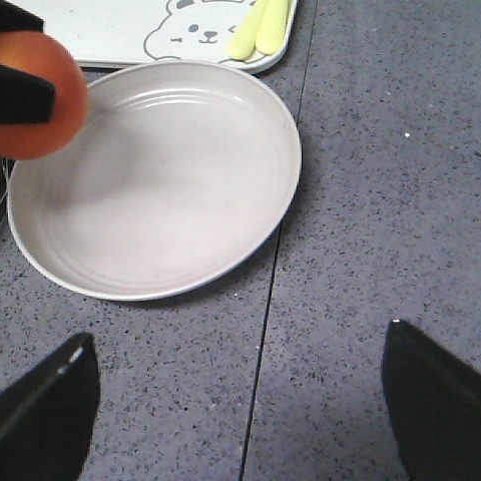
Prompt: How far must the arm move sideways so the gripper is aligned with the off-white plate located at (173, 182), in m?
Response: It's 0.045 meters to the left.

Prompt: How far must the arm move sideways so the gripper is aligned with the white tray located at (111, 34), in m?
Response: It's 0.111 meters to the left.

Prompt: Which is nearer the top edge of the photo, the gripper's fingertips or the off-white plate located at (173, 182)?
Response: The off-white plate located at (173, 182) is nearer the top of the photo than the gripper's fingertips.

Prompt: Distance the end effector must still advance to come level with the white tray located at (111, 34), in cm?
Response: 37.4 centimeters more.

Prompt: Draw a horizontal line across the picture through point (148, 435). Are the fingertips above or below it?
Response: In the picture, the fingertips are above point (148, 435).

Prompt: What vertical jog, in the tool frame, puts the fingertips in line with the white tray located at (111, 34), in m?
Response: Go 0.079 meters up.

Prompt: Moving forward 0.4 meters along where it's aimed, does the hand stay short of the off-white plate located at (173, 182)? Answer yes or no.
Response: No.

